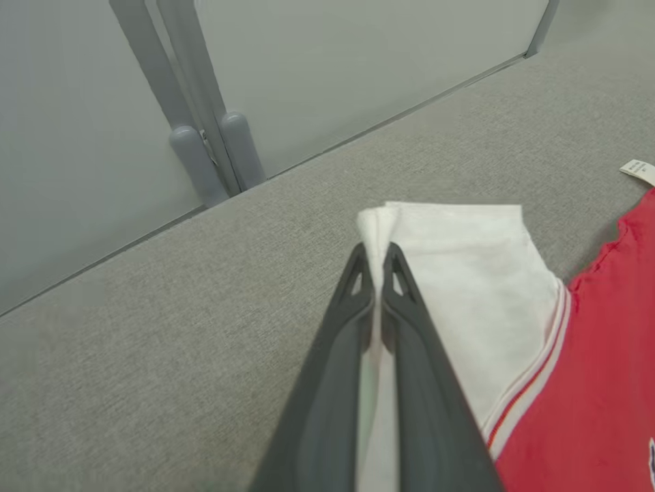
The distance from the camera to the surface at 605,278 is 0.20 metres.
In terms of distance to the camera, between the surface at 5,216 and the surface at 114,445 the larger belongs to the surface at 5,216.
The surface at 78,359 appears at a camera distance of 0.20 metres.
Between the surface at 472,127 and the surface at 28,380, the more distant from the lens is the surface at 472,127.
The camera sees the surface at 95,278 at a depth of 0.23 metres.
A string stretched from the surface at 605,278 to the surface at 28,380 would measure 0.34 metres.
